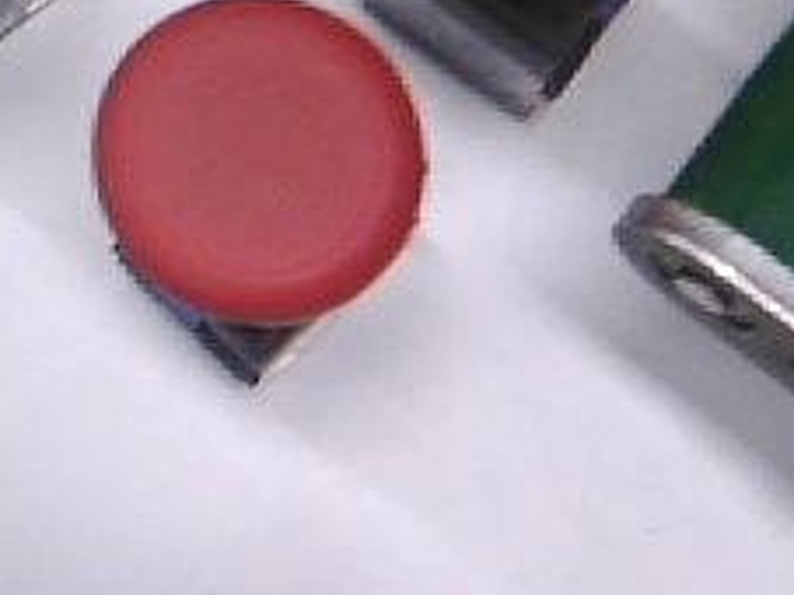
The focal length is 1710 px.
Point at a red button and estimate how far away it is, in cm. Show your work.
Pixel: (260, 162)
Edge pixels: (96, 161), (421, 161)
Apparent size = 421 - 96 = 325 px
True size ≈ 3.7 cm
Distance from the camera = focal length * true size / apparent size = 1710 * 3.7 / 325 = 19.5 cm
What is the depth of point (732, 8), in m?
0.28
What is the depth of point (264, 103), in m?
0.20
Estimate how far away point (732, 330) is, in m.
0.22
